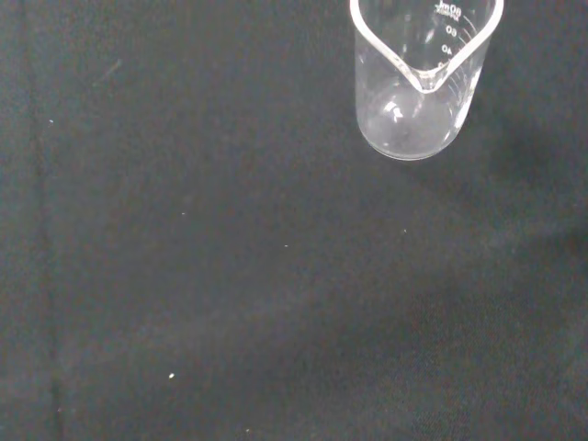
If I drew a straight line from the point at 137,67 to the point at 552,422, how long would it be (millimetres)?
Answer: about 253 mm
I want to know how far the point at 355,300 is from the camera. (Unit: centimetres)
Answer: about 23.8 cm
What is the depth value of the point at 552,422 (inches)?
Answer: about 8.4 in
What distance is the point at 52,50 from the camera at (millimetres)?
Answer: about 307 mm
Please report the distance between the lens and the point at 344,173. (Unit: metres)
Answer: about 0.262 m
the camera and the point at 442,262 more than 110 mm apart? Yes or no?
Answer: yes
